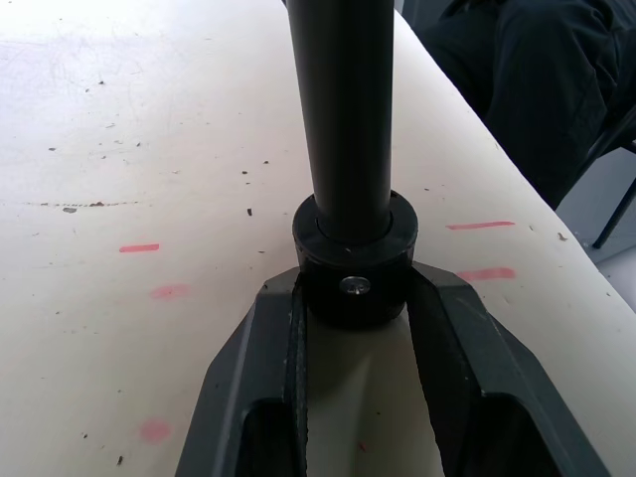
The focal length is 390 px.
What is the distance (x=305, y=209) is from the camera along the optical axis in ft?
0.297

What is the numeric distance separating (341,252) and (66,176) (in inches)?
4.44

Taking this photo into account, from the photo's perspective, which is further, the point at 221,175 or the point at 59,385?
the point at 221,175

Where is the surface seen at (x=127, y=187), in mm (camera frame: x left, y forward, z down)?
(67, 136, -18)

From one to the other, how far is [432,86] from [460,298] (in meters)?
0.163

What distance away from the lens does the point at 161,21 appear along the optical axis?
0.232 m

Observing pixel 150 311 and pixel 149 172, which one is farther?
pixel 149 172

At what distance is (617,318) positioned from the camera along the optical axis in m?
0.111

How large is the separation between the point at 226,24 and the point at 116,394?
224mm

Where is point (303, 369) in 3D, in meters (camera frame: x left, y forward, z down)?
(0.004, 0.081, 0.027)

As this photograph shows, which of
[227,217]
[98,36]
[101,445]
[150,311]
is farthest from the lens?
[98,36]

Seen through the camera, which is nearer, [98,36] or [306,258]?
[306,258]

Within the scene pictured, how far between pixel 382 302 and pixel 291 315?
27mm

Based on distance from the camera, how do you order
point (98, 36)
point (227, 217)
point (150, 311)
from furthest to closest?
point (98, 36)
point (227, 217)
point (150, 311)

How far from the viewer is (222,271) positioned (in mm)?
112

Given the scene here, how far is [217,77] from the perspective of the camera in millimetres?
193

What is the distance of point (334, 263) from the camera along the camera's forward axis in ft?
0.262

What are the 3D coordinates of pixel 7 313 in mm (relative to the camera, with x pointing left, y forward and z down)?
(80, 99, 19)

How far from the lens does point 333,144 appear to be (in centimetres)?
6.8

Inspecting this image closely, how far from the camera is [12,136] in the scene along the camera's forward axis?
14.9 cm

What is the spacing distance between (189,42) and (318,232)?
0.607ft

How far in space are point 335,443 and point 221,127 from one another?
129 millimetres

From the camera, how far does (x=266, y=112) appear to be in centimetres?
17.4
